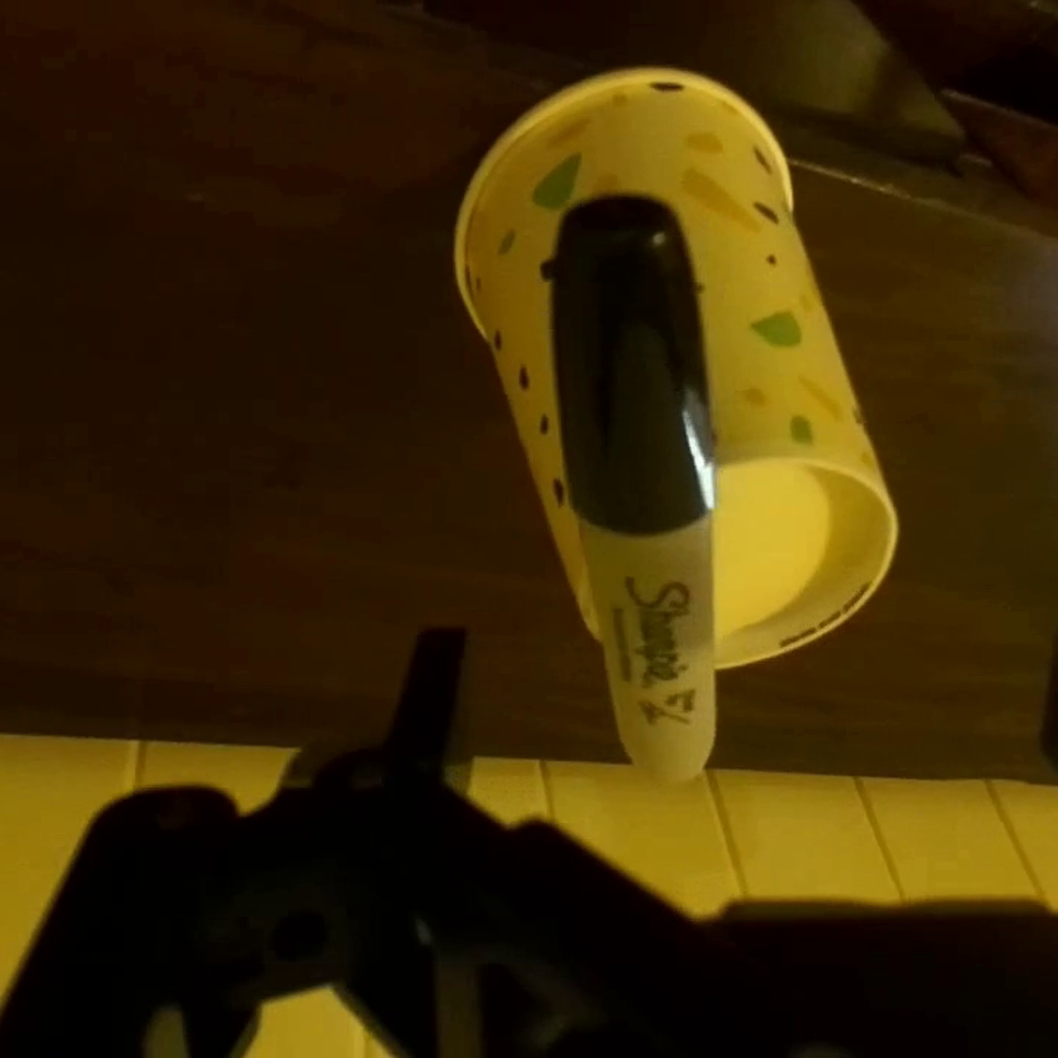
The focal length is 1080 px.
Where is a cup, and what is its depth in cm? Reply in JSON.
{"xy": [741, 346], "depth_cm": 19.0}
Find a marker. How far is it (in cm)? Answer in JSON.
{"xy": [635, 469], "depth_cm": 15.2}
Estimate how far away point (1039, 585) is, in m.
0.41
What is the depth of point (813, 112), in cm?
26.9
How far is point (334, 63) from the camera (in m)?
0.22
